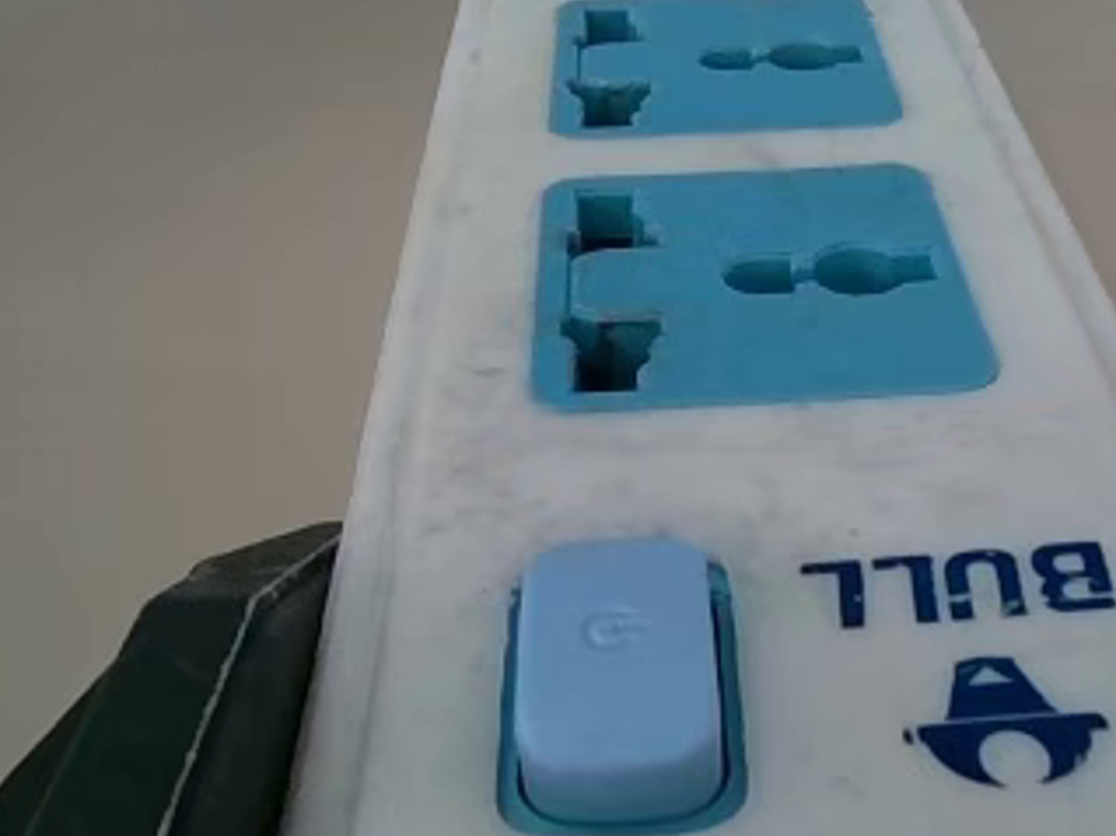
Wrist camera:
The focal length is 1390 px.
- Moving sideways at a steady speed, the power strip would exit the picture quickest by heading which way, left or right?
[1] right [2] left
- 1
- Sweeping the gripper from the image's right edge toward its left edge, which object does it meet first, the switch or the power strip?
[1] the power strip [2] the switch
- 1
